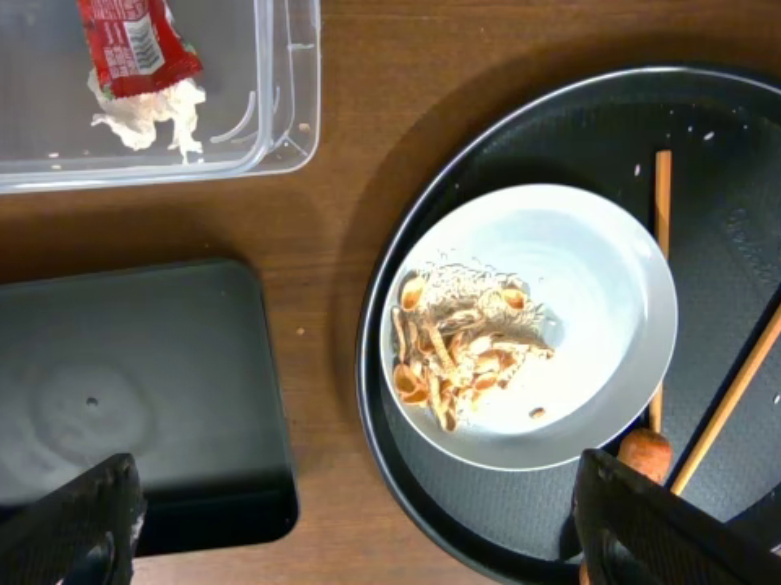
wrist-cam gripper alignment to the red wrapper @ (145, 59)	left: 11 cm / up: 6 cm
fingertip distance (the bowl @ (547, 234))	27 cm
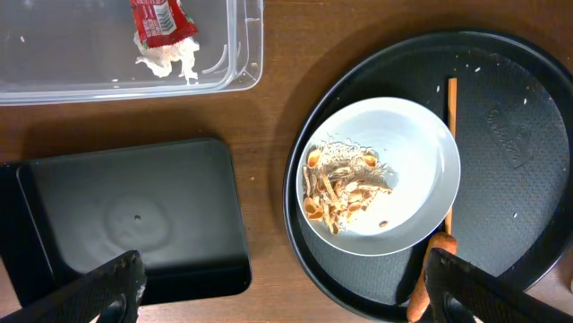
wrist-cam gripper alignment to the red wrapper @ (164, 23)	left: 11 cm / up: 7 cm
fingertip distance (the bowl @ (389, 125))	27 cm
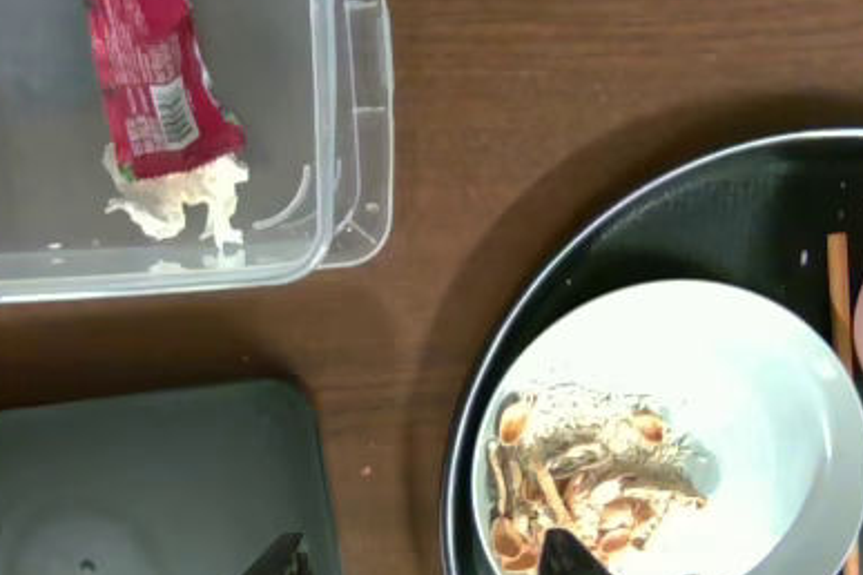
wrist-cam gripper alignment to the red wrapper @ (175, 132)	left: 11 cm / up: 1 cm
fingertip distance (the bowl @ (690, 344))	28 cm
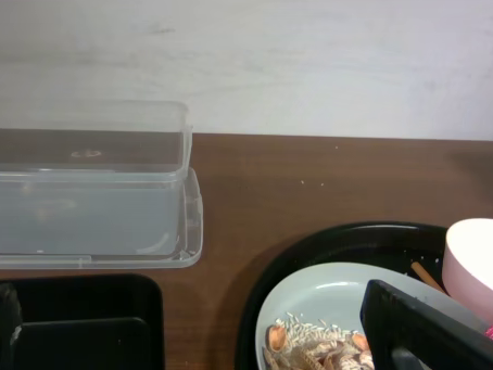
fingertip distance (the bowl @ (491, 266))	38 cm
